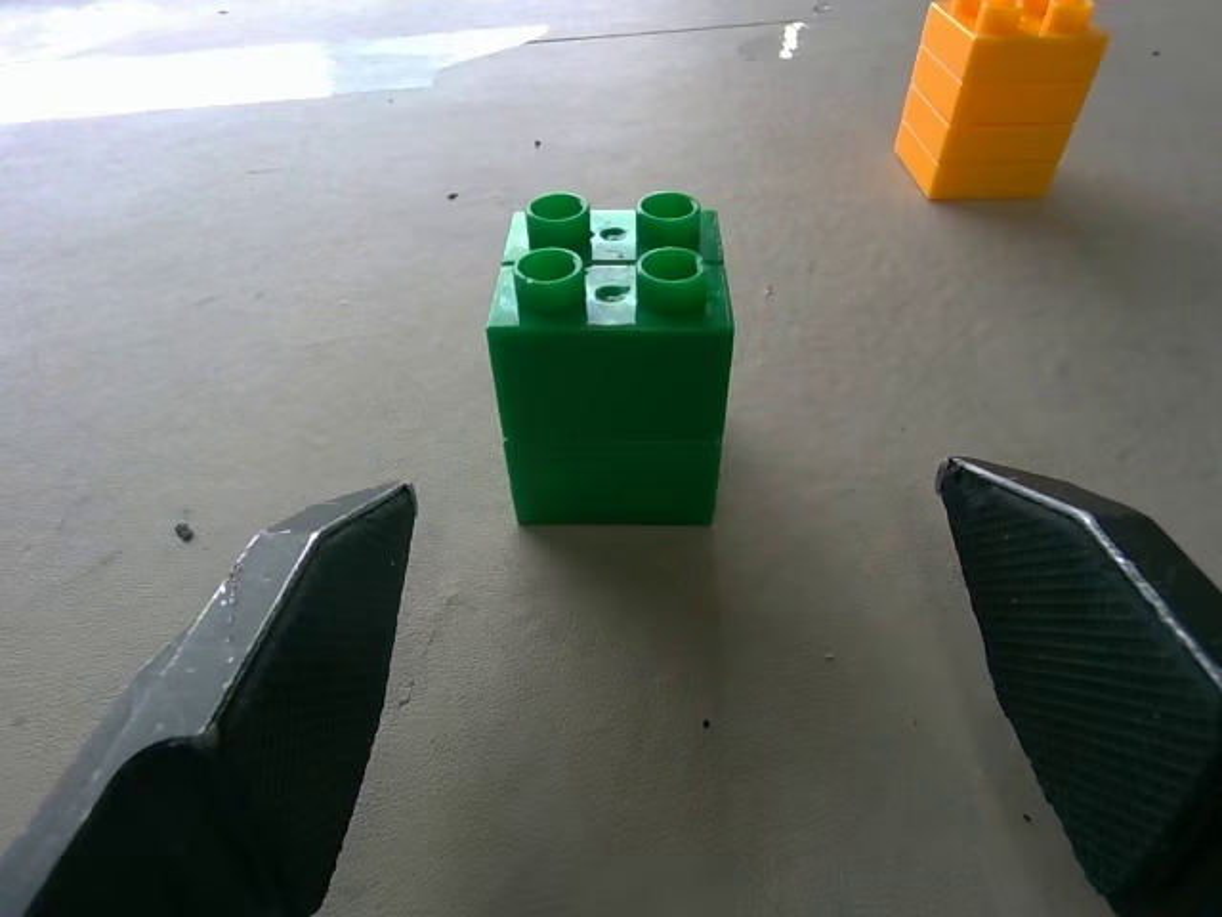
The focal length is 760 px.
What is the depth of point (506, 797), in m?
0.094
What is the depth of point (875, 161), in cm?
21.8
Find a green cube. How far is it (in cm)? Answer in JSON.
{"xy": [611, 363], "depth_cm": 10.2}
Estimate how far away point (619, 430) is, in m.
0.109
